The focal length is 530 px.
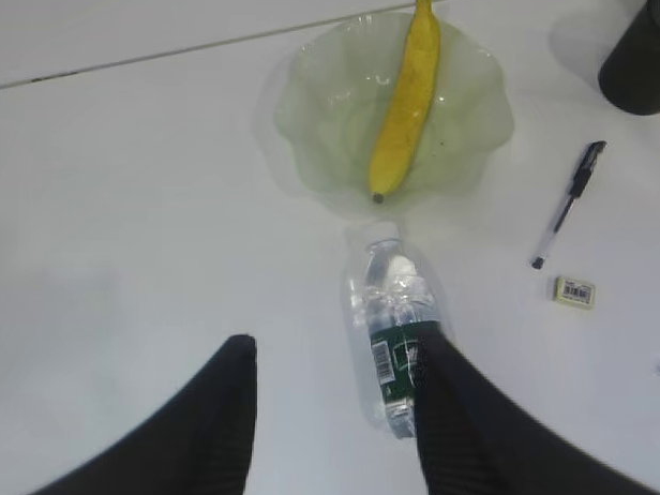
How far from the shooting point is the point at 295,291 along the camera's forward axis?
0.488 m

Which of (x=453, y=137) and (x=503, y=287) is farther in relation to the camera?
(x=453, y=137)

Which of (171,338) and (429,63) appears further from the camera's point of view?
(429,63)

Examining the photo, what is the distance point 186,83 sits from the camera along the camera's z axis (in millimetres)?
566

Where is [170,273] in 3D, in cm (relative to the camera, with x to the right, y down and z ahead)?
(-15.0, 2.5, 49.8)

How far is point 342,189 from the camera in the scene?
0.519m

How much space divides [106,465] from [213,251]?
17.33 inches

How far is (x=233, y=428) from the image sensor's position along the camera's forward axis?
0.096 m

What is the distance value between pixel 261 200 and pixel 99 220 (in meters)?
0.160

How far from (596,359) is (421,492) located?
0.613 ft

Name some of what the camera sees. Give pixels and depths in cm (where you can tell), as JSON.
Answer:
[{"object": "plate", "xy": [303, 111], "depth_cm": 51.9}, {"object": "banana", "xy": [403, 101], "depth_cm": 50.8}, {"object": "water bottle", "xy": [392, 336]}]

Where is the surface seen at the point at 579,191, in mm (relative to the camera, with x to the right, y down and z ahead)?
(236, -54, 504)

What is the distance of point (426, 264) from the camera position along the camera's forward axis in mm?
493

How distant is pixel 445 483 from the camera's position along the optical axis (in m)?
0.098

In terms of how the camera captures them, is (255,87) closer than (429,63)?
No

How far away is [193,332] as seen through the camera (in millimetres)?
479

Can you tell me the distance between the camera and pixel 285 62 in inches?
22.45

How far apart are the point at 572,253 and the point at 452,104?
0.608 feet
